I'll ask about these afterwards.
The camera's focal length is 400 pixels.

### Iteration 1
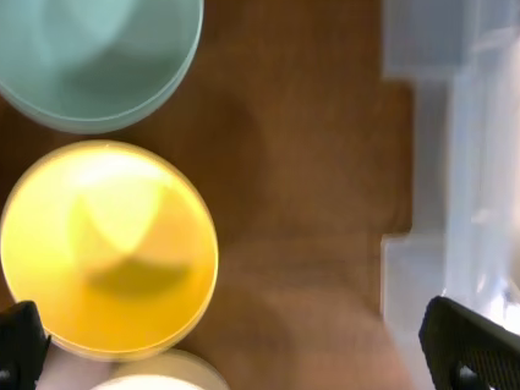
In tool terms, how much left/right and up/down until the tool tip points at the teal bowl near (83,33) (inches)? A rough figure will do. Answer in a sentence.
Pointing the fingers straight at the teal bowl near (83,33) calls for a shift of 4 inches to the left and 2 inches up.

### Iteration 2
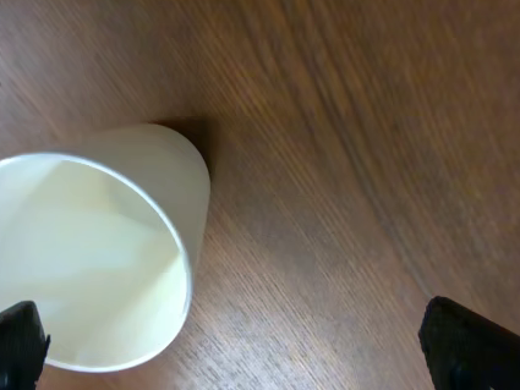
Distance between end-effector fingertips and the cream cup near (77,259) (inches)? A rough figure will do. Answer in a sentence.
The cream cup near (77,259) lies roughly 4 inches from the fingertips.

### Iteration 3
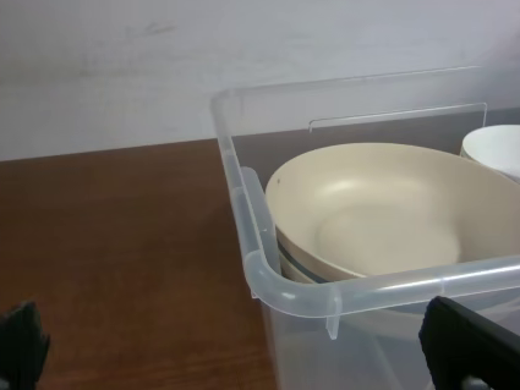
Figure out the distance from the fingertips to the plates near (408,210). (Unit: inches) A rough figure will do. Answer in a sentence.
From the fingertips, the distance to the plates near (408,210) comes to 13 inches.
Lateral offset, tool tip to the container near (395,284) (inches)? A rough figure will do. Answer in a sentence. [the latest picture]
Centering the tool tip on the container near (395,284) calls for a sideways translation of 3 inches to the right.
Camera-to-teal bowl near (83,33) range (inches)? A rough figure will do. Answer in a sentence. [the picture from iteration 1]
The teal bowl near (83,33) has a depth from the camera of 9 inches.
